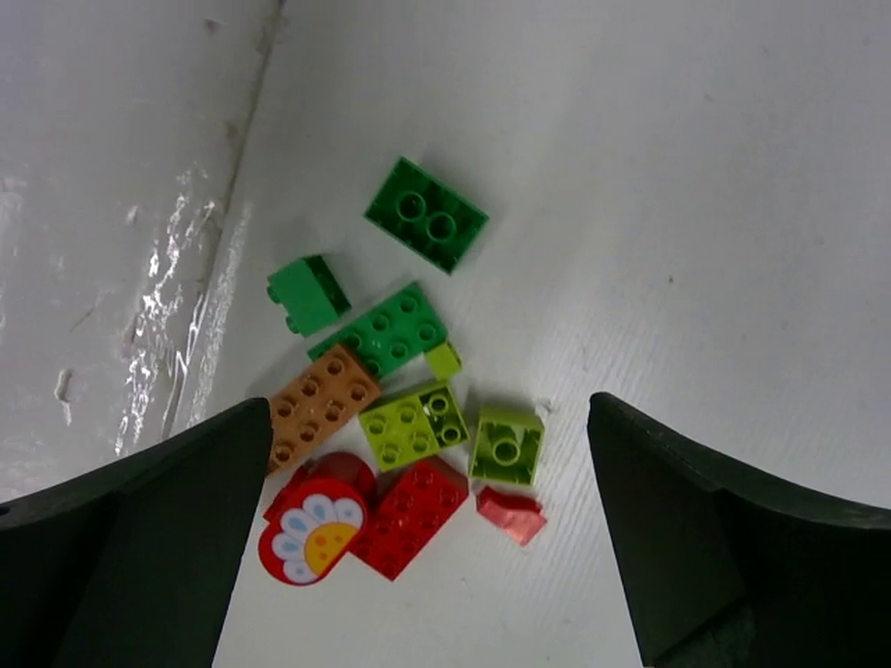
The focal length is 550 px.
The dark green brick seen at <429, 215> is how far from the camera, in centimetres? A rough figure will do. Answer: 25 cm from the camera.
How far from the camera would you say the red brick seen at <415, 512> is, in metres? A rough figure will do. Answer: I'd say 0.27 m.
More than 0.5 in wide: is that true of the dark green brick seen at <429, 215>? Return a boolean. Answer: True
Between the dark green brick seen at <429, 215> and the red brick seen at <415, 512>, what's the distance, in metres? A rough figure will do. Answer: Somewhere around 0.14 m.
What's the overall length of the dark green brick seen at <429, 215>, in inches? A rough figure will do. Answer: It measures roughly 2 in.
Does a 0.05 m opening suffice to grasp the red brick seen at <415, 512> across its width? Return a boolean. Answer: True
